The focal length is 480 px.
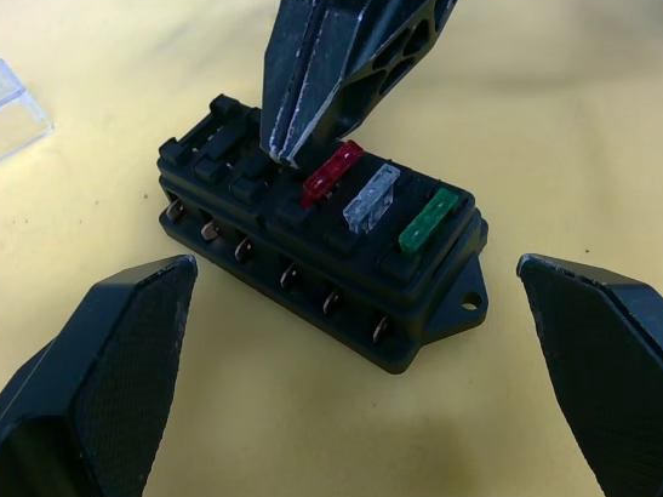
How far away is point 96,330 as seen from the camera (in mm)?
66

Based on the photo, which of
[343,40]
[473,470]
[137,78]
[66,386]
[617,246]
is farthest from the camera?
[137,78]

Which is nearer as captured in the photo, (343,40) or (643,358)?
(643,358)

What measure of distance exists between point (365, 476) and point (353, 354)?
3.2 cm

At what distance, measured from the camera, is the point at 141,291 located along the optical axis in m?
0.074

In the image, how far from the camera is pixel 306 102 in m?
0.095

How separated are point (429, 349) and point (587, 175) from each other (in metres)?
0.083

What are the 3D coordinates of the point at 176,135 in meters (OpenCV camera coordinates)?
(-0.063, -0.046, 0.190)

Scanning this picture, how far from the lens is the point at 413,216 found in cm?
12.1

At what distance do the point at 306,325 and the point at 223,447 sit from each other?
40 millimetres

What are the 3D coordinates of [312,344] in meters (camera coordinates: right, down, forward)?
(-0.006, 0.027, 0.138)

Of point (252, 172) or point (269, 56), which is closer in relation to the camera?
point (269, 56)

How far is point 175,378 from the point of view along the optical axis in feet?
0.293

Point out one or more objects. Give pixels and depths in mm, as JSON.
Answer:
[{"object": "fuse box", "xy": [325, 241], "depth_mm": 120}]

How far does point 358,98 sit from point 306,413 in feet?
0.265

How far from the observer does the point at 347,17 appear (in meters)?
0.087

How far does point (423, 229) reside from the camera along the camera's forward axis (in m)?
0.115

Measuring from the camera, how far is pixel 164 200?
0.173 meters
